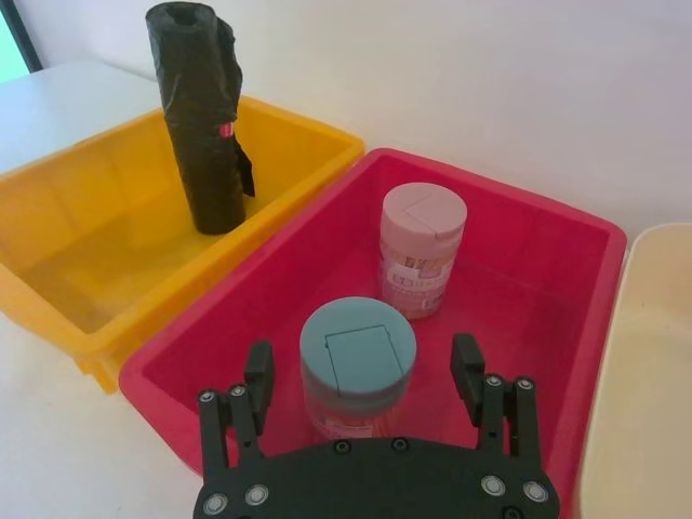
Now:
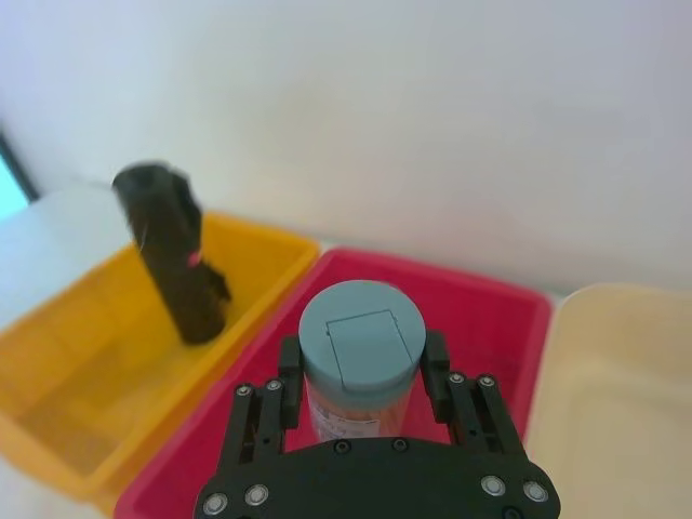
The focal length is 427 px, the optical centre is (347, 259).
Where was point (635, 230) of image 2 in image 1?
out of view
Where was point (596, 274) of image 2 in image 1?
[657, 224]
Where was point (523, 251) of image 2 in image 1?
[581, 189]
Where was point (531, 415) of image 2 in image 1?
[607, 339]
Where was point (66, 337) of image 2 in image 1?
[69, 202]
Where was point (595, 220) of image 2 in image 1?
[676, 160]
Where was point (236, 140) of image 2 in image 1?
[278, 21]
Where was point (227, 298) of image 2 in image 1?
[250, 191]
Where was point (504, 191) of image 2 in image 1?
[578, 115]
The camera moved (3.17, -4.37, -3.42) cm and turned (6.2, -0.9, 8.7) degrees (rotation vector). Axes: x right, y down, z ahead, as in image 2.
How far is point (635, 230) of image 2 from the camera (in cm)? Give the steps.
Match in image 1: out of view, so can't triangulate
Depth by eye ≈ 34.1 cm
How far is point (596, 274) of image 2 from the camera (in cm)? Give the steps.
Match in image 1: (657, 224)
Lens distortion: small
Corrected for the turn = (657, 224) rotated by (-6.2, 0.9, -8.7) degrees = (659, 223)
Disparity in x = 659 - 596 = 63 px
Pixels from centre = 659 - 347 = 312 px
Depth = (focal length · move right - pixels from centre · move ahead) / disparity = (427 · 3.17 - 312 · (-3.42)) / 63 = (1353.59 - (-1067.04)) / 63 = 2420.63 / 63 = 38.4 cm
